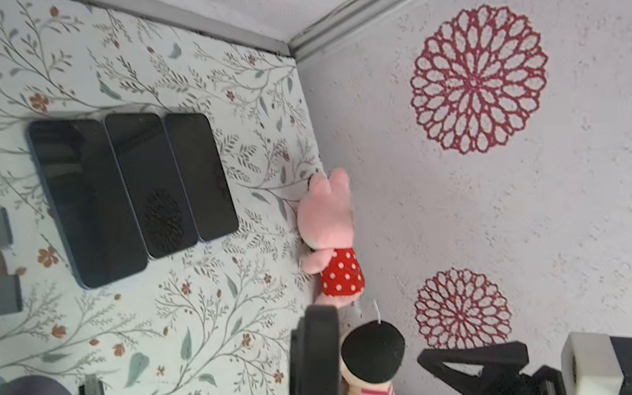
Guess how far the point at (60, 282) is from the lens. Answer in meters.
0.355
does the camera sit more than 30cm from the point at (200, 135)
Yes
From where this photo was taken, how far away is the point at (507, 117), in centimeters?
66.0
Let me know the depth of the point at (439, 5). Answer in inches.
27.5
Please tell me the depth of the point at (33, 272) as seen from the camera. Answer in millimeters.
341
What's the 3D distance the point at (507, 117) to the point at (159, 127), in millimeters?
513
